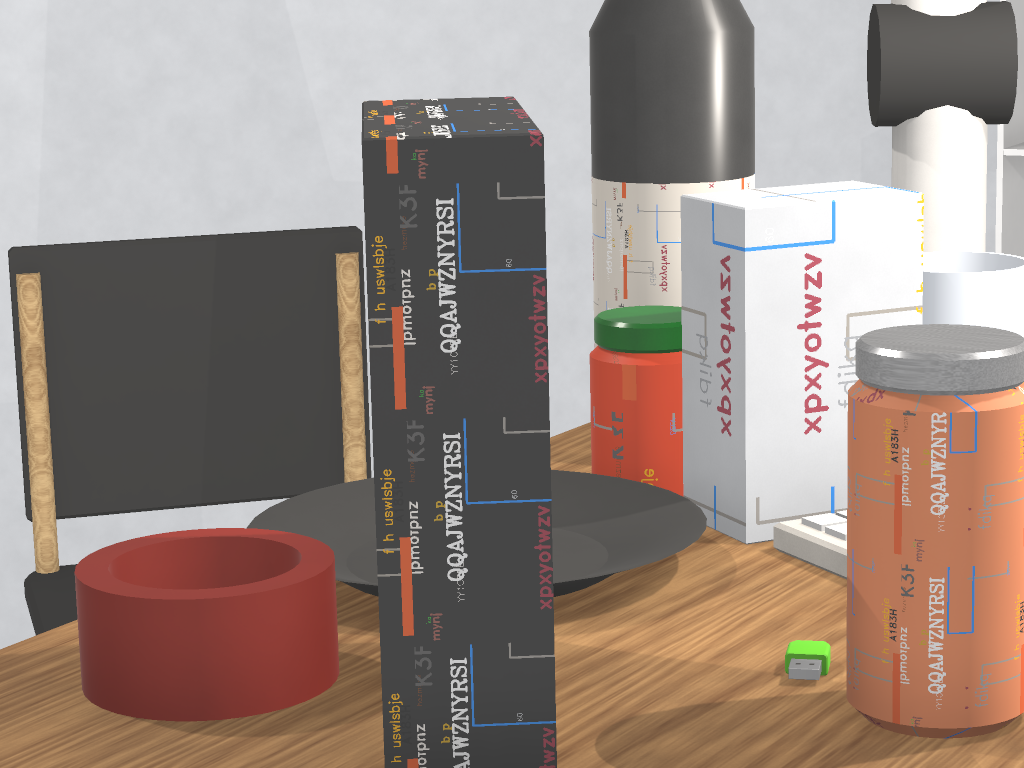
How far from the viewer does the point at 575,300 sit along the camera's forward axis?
3.904 meters

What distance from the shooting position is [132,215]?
3.676 m

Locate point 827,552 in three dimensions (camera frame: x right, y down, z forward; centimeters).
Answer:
(14.2, 7.6, 105.6)

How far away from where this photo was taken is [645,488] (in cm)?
114.0

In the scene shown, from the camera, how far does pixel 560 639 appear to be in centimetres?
97.3

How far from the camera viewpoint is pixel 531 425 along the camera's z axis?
802mm

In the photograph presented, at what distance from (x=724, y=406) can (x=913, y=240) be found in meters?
0.121

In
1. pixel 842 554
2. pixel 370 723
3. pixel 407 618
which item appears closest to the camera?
pixel 407 618

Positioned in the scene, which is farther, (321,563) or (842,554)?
(842,554)

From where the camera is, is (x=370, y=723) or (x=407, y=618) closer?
(x=407, y=618)

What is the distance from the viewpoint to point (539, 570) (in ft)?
2.665

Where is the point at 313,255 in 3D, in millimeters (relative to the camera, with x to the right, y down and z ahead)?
(-239, -155, 2822)

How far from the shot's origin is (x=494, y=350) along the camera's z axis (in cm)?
79.6

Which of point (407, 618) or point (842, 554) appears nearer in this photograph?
point (407, 618)

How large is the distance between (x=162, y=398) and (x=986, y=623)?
2.056 meters

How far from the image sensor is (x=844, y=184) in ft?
3.786

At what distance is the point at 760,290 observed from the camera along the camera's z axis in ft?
3.565

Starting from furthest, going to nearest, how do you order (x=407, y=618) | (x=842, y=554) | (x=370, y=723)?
(x=842, y=554), (x=370, y=723), (x=407, y=618)

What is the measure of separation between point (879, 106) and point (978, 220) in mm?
99

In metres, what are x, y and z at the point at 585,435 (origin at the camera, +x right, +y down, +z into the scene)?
(0.042, 0.030, 1.343)

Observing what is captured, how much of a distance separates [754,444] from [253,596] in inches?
12.12

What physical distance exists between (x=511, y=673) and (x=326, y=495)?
342 millimetres
